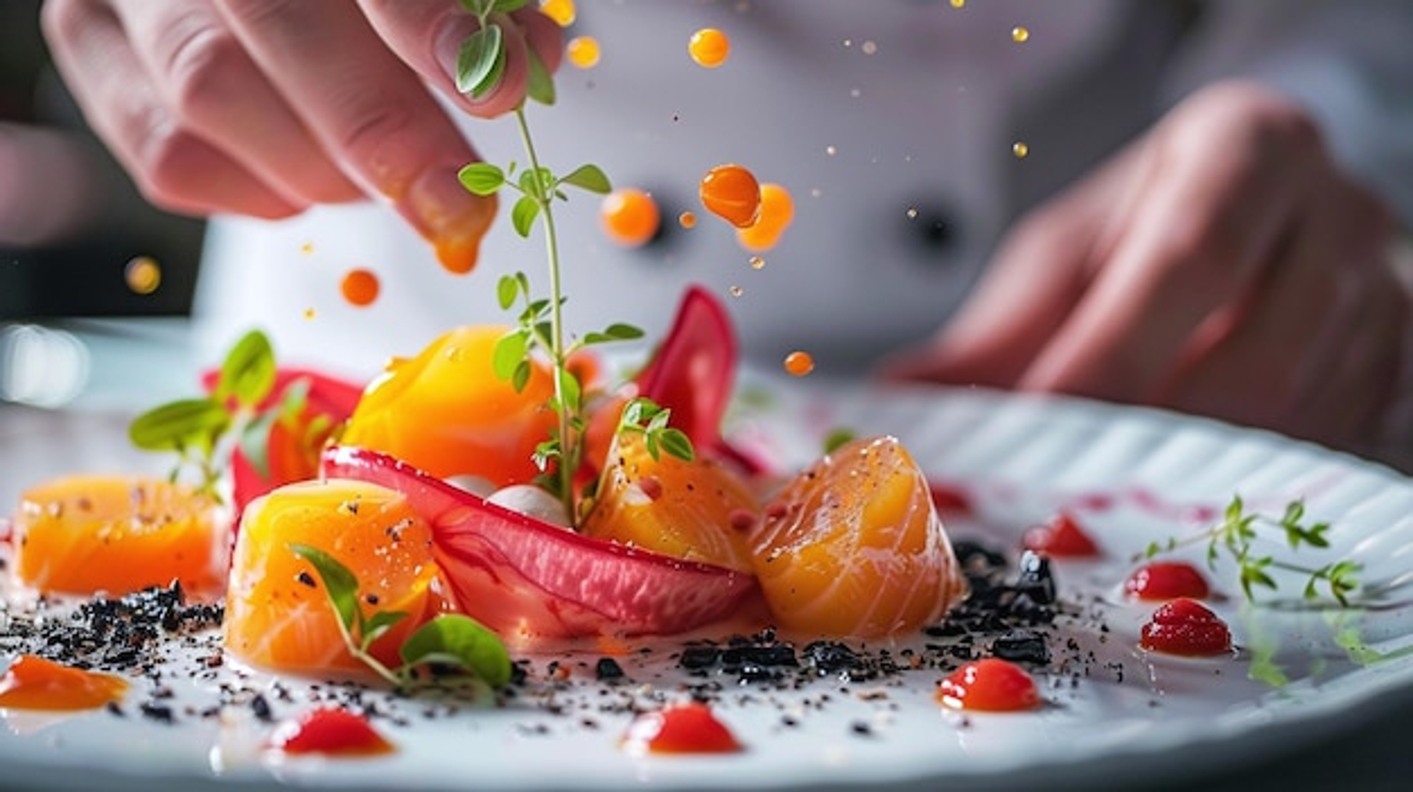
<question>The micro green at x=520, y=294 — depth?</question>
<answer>0.458 metres.</answer>
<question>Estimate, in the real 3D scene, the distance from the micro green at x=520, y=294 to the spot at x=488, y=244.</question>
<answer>0.033 metres.</answer>
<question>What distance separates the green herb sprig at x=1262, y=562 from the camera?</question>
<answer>0.476 metres.</answer>
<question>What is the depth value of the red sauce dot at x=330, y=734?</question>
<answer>0.383 metres.</answer>
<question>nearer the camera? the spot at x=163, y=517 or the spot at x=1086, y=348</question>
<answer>The spot at x=163, y=517.</answer>
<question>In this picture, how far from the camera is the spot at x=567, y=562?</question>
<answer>0.437 metres.</answer>
